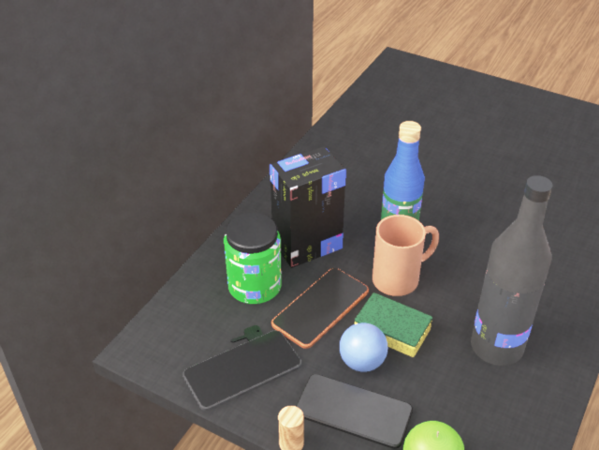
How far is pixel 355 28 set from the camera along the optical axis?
3.466 m

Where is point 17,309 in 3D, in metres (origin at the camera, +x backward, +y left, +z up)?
(-1.248, 0.442, -0.133)

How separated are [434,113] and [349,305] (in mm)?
543

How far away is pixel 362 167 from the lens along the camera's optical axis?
4.756 feet

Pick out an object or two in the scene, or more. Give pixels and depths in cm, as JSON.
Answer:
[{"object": "mug", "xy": [401, 262], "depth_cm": 116.9}, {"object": "ball", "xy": [363, 347], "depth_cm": 107.1}]

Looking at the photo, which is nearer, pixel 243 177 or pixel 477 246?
pixel 477 246

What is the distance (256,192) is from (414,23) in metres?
2.325

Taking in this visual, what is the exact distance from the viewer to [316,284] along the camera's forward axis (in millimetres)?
1225

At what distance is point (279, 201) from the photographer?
1.208 meters

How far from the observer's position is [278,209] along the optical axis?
1224 mm

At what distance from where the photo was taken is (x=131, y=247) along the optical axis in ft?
4.849

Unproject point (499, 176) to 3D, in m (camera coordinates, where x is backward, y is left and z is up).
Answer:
(-1.429, -0.359, 0.087)

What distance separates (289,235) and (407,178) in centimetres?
19.9

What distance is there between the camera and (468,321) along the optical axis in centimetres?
118.1

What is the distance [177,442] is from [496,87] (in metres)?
1.126

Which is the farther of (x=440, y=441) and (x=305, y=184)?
(x=305, y=184)

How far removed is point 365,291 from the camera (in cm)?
121.5

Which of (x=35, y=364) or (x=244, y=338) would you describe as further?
(x=35, y=364)
